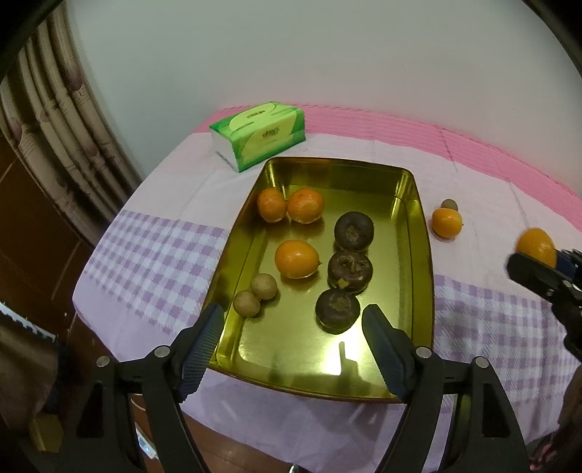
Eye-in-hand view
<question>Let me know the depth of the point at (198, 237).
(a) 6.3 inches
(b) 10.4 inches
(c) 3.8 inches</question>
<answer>b</answer>
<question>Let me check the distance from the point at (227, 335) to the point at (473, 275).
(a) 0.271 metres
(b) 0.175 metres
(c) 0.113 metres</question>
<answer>a</answer>
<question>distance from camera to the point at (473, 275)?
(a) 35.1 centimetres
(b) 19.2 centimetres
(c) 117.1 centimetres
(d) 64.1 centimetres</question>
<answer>b</answer>
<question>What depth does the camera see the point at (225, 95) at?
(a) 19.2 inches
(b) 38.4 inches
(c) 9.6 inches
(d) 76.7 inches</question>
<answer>a</answer>
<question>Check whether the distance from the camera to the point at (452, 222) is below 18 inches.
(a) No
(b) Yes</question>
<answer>b</answer>
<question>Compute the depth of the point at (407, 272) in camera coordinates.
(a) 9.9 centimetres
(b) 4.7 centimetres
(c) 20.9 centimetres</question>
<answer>c</answer>
